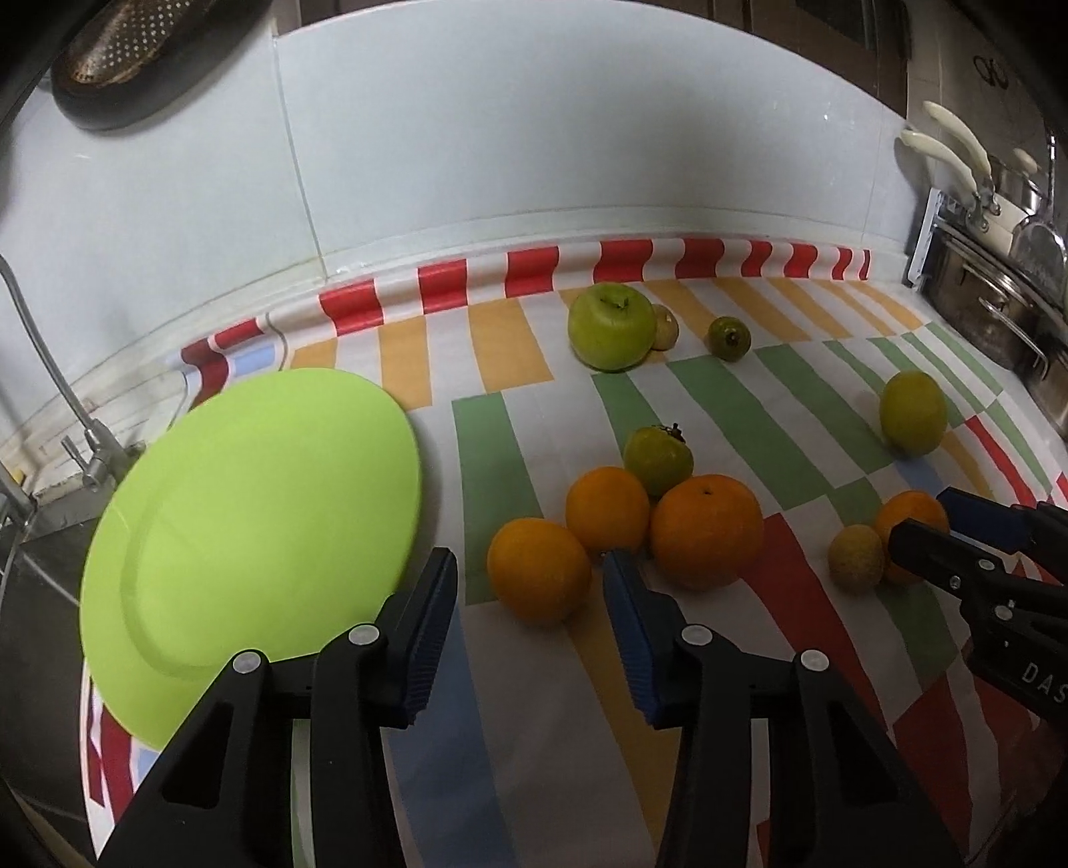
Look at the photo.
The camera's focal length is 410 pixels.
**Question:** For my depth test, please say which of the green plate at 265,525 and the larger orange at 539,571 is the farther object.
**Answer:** green plate

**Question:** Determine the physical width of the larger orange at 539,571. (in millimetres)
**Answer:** 35

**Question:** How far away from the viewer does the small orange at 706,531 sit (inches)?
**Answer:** 4.8

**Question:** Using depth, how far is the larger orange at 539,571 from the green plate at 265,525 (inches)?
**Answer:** 5.2

